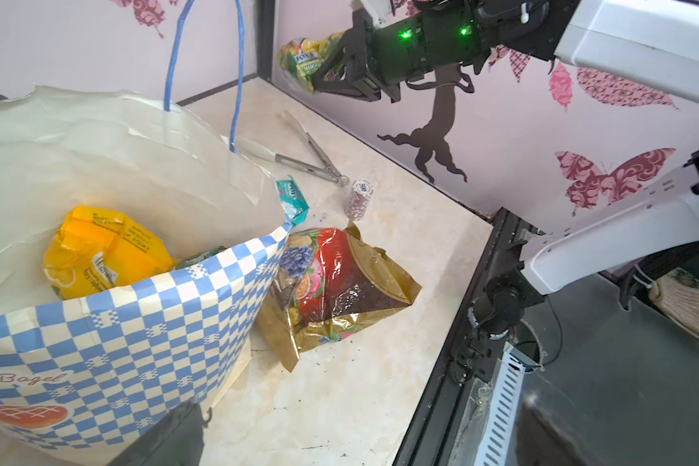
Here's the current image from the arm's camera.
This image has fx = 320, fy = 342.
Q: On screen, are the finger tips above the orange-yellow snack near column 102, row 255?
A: No
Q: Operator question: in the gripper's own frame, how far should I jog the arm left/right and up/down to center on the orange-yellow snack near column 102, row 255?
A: Left by 28.6 cm and down by 9.5 cm
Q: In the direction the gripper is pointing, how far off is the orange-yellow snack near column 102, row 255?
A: 25.8 cm
